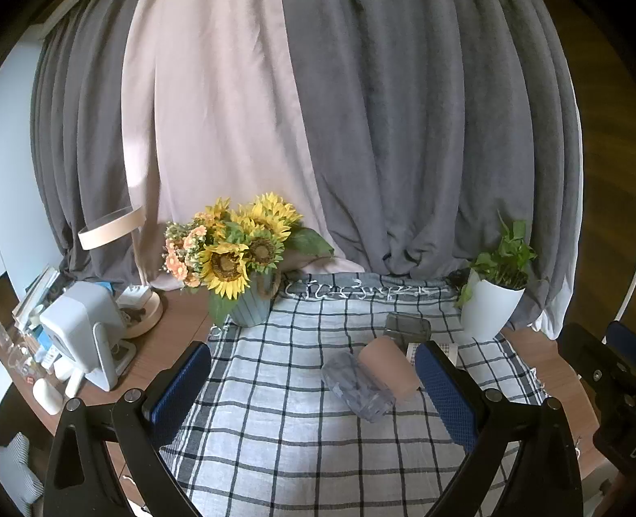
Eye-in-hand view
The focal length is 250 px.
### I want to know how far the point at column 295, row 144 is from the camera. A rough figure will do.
~539 millimeters

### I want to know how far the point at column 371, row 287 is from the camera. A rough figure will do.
~626 millimeters

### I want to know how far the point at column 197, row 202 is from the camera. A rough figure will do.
~530 millimeters

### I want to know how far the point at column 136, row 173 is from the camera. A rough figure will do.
~505 millimeters

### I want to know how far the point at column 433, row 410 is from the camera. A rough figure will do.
~334 millimeters

